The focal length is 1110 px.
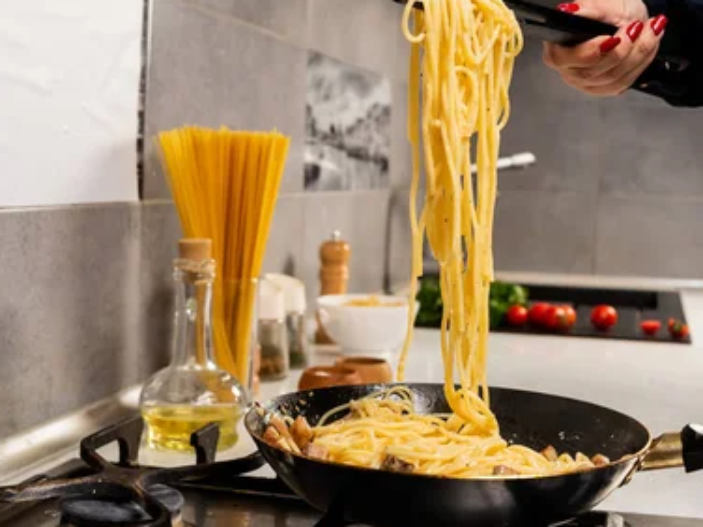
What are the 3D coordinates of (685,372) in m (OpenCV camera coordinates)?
(0.57, 0.19, 1.87)

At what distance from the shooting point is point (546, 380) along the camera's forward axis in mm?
1777

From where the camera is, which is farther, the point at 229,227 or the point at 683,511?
the point at 229,227

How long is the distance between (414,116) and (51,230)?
43 cm

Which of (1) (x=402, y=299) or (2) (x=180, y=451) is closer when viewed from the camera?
(2) (x=180, y=451)

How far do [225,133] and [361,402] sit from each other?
1.45 feet

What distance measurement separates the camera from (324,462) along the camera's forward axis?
0.83m

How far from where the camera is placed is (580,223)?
358 centimetres

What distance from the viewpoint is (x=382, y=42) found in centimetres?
261

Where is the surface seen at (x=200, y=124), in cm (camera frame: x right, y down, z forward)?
(-22, -20, 161)

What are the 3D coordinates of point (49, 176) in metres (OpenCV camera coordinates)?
(-0.33, -0.10, 1.22)

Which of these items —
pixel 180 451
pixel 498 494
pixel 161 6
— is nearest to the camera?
pixel 498 494

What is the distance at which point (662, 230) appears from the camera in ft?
11.6

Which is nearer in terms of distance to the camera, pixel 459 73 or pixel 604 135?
pixel 459 73

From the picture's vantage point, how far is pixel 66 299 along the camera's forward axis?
128 centimetres

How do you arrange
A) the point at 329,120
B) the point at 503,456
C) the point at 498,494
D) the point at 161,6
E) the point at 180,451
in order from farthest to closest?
the point at 329,120 > the point at 161,6 > the point at 180,451 > the point at 503,456 > the point at 498,494

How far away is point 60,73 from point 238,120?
0.55m

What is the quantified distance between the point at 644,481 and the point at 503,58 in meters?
0.50

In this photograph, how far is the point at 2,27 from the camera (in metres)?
1.12

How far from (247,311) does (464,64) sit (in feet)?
1.71

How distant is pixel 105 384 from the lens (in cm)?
139

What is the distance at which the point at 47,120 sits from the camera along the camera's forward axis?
1213 mm

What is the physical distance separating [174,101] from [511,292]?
1.16m
